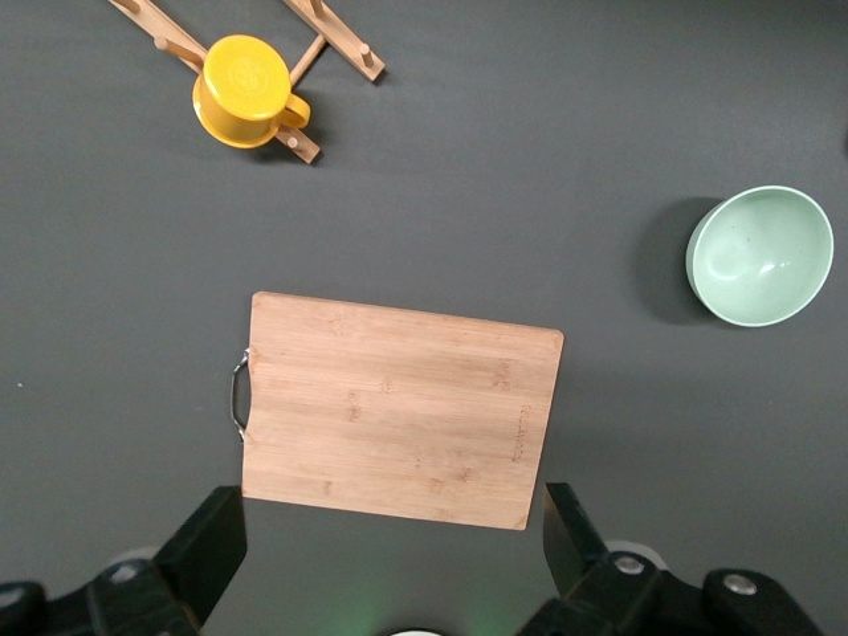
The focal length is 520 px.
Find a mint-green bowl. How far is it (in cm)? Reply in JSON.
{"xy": [759, 255], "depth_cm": 52.5}
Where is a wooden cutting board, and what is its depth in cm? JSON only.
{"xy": [398, 411], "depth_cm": 56.0}
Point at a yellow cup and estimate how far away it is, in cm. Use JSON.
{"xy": [244, 90], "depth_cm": 40.5}
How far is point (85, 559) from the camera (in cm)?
61.1
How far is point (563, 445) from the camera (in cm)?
58.2
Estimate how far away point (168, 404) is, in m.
0.570
